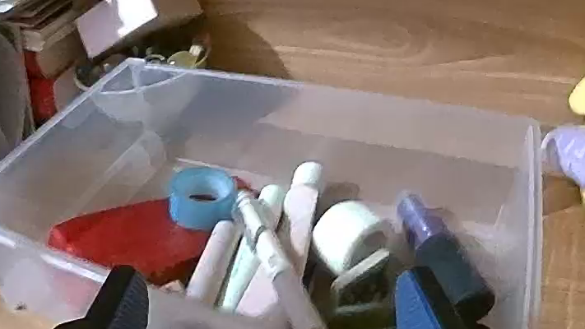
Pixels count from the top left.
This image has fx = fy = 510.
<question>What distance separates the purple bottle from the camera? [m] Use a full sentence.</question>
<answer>The purple bottle appears at a camera distance of 0.243 m.</answer>
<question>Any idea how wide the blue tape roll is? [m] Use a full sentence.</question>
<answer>In reality, the blue tape roll is 0.038 m wide.</answer>
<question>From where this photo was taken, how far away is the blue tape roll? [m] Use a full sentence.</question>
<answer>The estimated depth of the blue tape roll from the camera is 0.284 m.</answer>
